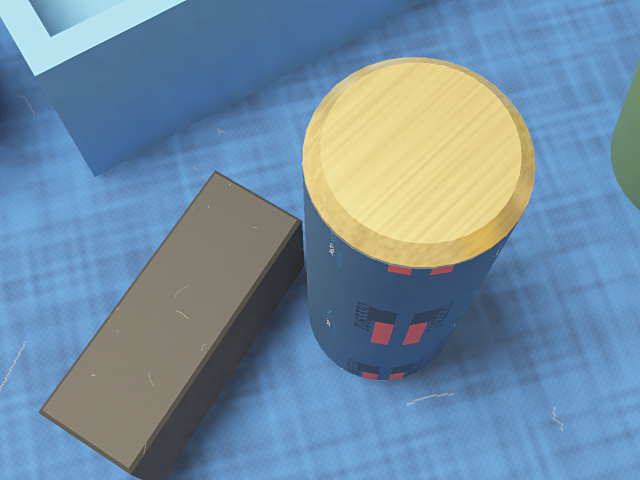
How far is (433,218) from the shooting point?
0.183 m

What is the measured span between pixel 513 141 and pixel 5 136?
0.747 feet

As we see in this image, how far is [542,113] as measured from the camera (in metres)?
0.344

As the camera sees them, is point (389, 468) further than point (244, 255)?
Yes

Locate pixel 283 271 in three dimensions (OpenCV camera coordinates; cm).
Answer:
(-1.3, 1.1, 29.1)

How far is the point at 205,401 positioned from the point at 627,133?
0.179 metres

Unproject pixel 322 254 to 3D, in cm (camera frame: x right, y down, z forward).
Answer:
(0.1, 0.4, 20.9)

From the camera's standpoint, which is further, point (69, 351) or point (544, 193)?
point (544, 193)

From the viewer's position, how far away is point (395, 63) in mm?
197

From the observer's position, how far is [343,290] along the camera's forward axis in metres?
0.218

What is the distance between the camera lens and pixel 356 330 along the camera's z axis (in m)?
0.245

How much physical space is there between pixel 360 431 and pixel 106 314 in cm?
10.3

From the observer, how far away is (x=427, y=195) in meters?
0.185

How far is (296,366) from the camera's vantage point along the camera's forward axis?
307mm

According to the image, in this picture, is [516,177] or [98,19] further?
[98,19]

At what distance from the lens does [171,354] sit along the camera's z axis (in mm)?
259

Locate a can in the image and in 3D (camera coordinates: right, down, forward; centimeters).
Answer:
(407, 208), at (1.9, -0.7, 18.4)

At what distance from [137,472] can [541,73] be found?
0.224m
